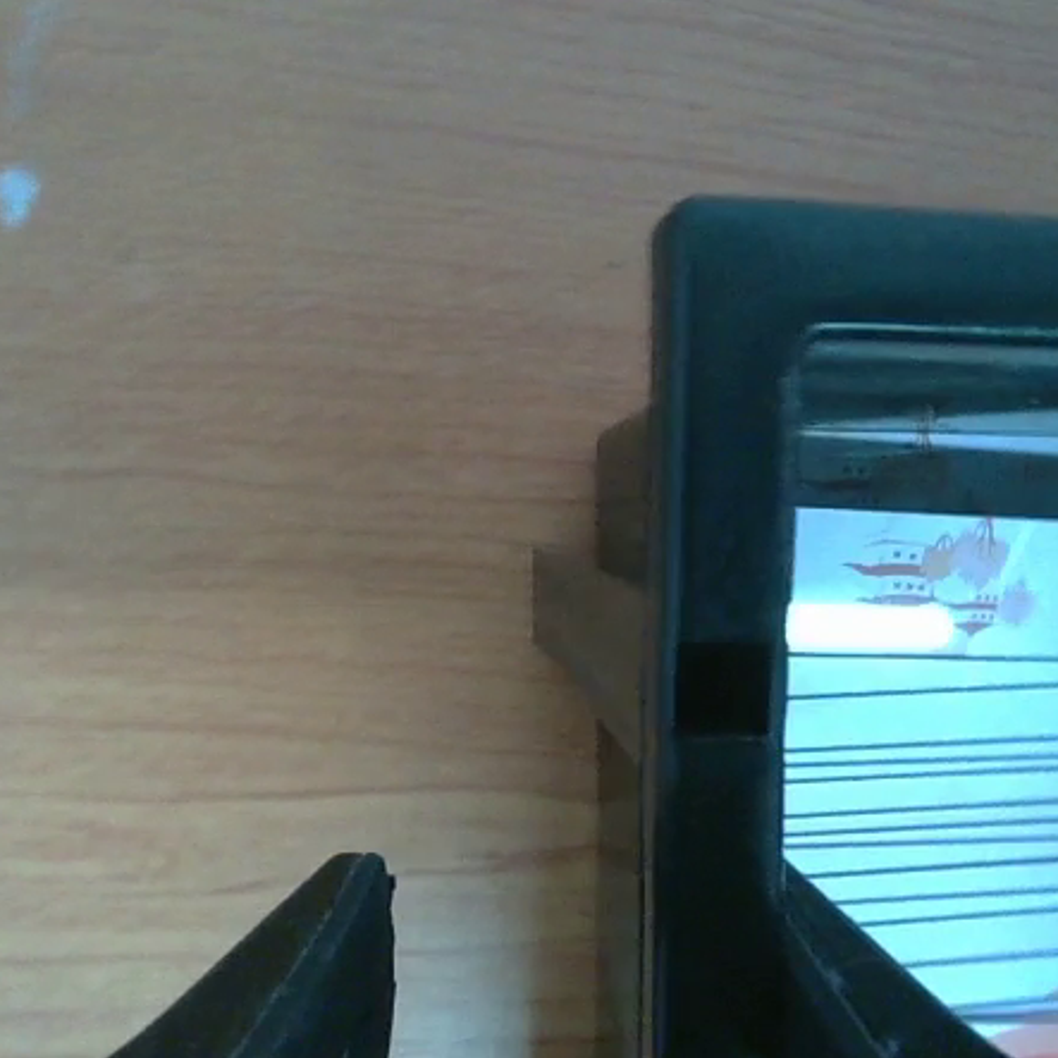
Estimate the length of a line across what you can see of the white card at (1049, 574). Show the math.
Physical size ≈ 2.0 cm
Opposite edges: (1046, 658), (1051, 522)
Size in the image = √((1051 - 1046)² + (658 - 522)²) = 136 px
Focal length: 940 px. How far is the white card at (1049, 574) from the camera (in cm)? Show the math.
Depth = focal length · physical size / size in the image = 940 · 2.0 / 136 = 13.8 cm
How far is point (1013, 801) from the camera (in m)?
0.142
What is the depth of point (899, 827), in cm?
14.0
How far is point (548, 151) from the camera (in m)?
0.140
